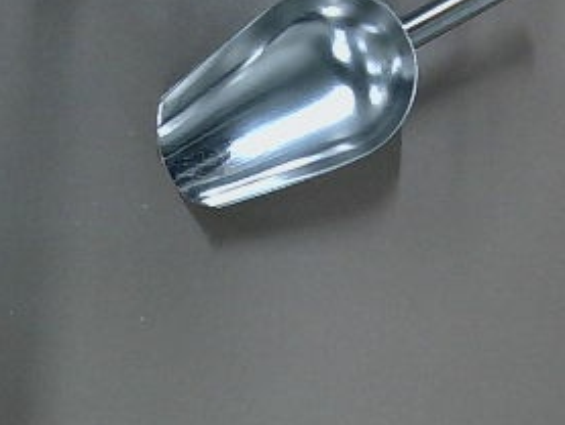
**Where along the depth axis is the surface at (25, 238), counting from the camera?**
Around 20.5 in.

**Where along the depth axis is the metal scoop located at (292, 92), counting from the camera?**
Around 20.7 in.

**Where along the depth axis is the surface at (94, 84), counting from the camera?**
Around 21.4 in.

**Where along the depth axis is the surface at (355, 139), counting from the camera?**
Around 20.4 in.

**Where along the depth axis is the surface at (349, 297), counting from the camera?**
Around 20.8 in.

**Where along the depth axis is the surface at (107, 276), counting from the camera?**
Around 20.5 in.

